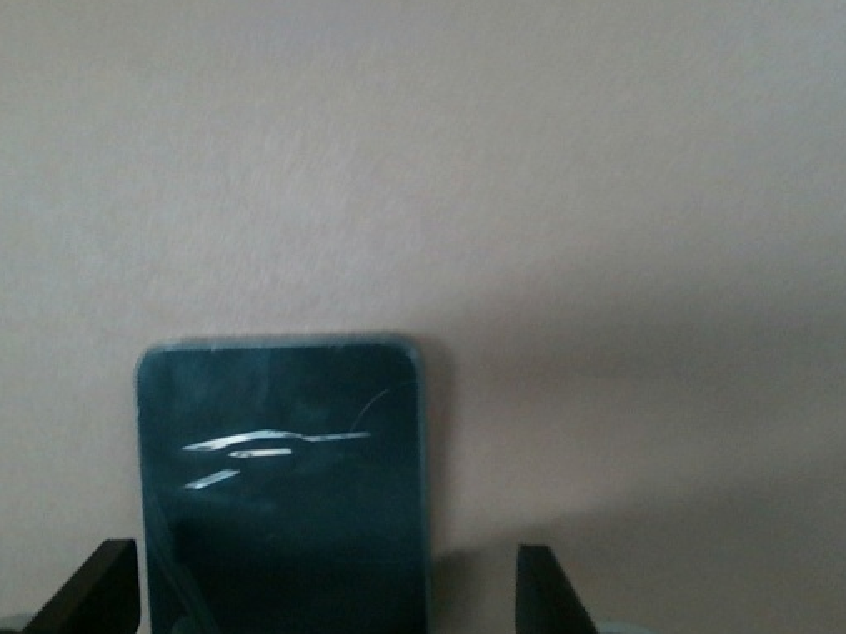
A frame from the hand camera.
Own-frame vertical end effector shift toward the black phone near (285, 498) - up
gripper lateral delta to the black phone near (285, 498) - 0.5 inches to the left
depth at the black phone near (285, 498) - 6.5 inches
